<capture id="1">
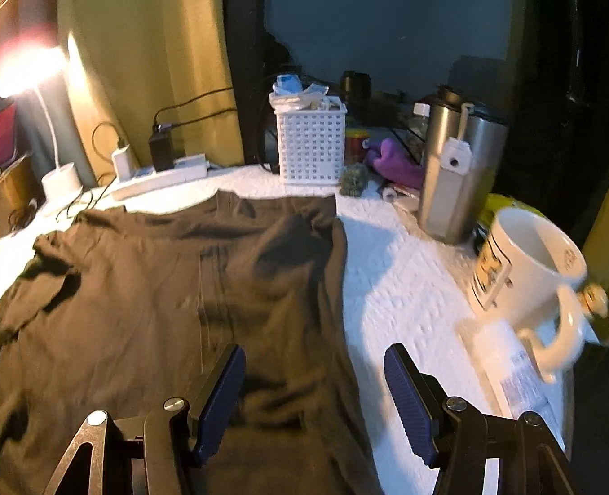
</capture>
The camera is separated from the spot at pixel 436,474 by 10.9 cm.
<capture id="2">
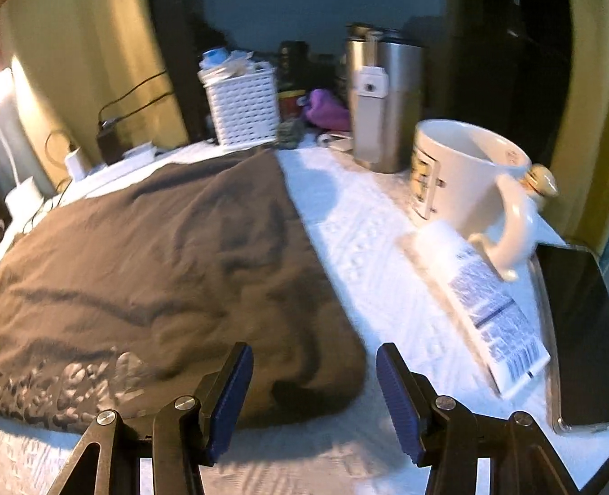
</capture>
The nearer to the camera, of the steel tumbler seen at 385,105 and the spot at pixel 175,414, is the spot at pixel 175,414.
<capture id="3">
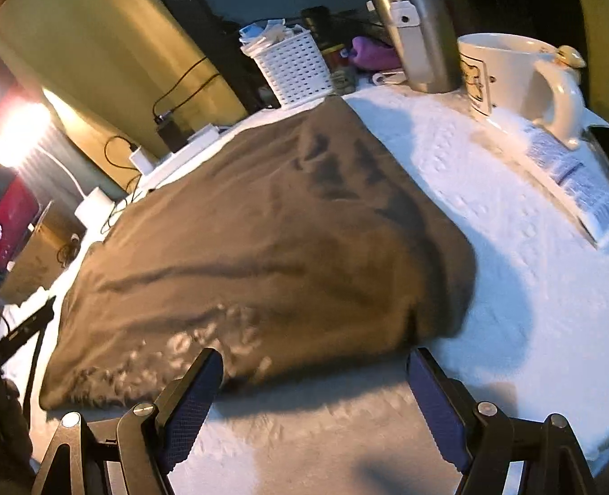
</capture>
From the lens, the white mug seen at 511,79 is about 13.9 cm away.
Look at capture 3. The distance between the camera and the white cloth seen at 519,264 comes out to 11.4 cm.
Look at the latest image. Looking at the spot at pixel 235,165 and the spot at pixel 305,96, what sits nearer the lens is the spot at pixel 235,165.
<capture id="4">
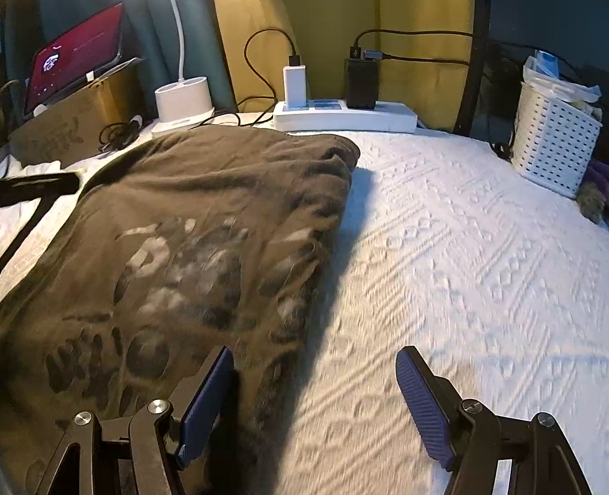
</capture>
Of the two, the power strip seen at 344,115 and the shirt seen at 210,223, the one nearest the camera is the shirt.
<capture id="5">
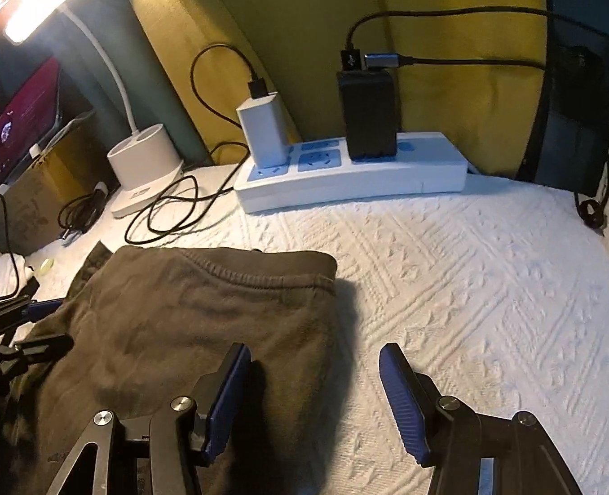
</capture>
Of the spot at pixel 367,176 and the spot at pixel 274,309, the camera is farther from the spot at pixel 367,176.
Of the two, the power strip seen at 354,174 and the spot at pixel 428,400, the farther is the power strip seen at 354,174.
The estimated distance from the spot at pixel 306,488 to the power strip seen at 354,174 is 19.2 cm.
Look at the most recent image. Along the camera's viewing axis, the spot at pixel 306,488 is 8.0 cm out.
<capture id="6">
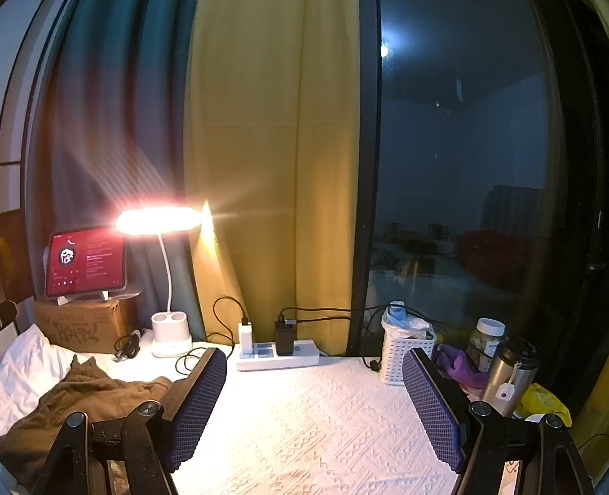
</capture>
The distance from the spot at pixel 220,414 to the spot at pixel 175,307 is 29.9 cm.
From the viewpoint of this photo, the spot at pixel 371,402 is 44.7 cm away.
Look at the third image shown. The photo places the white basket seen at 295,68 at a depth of 36.3 cm.
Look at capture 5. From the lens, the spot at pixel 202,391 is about 7.7 cm away.
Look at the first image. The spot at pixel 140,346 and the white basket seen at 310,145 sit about 32.0 cm from each other.
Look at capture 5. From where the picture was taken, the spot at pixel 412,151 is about 19.9 cm away.
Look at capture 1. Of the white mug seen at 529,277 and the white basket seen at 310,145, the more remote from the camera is the white basket.
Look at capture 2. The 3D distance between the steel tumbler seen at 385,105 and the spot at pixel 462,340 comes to 21.2 cm.
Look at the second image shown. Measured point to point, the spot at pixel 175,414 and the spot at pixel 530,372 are 17.9 cm apart.
